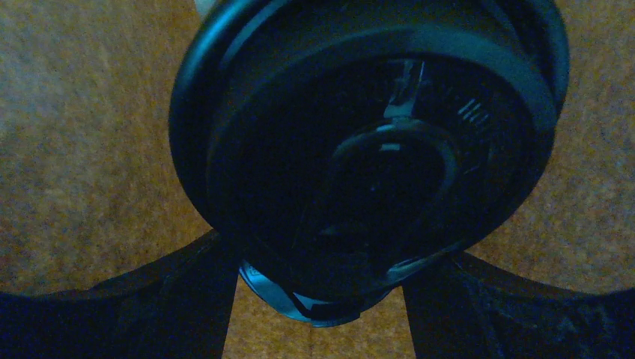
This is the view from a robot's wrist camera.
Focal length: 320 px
estimated 3D distance, the point at (429, 298) to the point at (218, 38) = 9.2 centimeters
estimated 3D distance, the point at (298, 247) to the point at (138, 306) = 4.5 centimeters
estimated 3D distance, the point at (485, 271) to the point at (340, 235) = 3.9 centimeters
the point at (485, 271) depth value = 8.2 centimeters
the point at (340, 235) vs the point at (218, 38) depth delta = 2.5 centimeters
the point at (429, 298) depth beyond the point at (220, 68) = 2.4 centimeters
camera depth of the point at (138, 306) = 6.3 centimeters
depth reading for the point at (298, 247) = 9.7 centimeters
